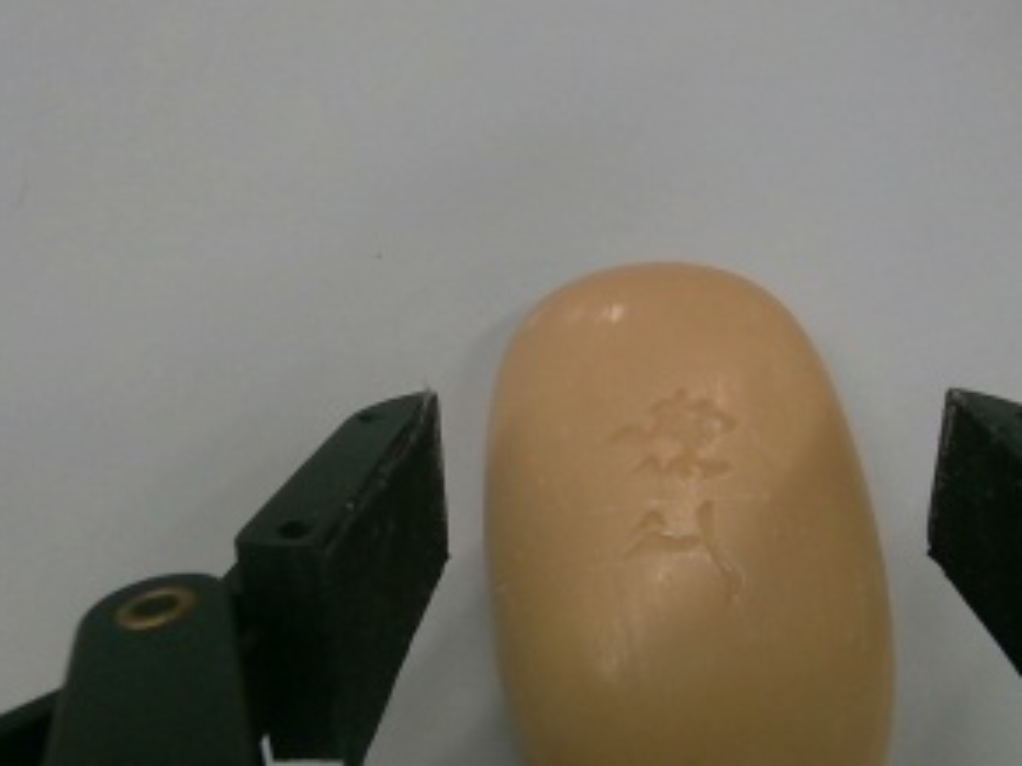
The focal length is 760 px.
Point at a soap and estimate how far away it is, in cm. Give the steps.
Pixel: (687, 582)
Opposite edges: (488, 540), (876, 540)
Span in pixels = 876 - 488 = 388 px
Real span ≈ 5.7 cm
Distance = focal length * real span / span in pixels = 760 * 5.7 / 388 = 11.2 cm
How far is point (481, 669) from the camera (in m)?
0.12
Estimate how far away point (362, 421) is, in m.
0.09
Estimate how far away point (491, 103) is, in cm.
17.6
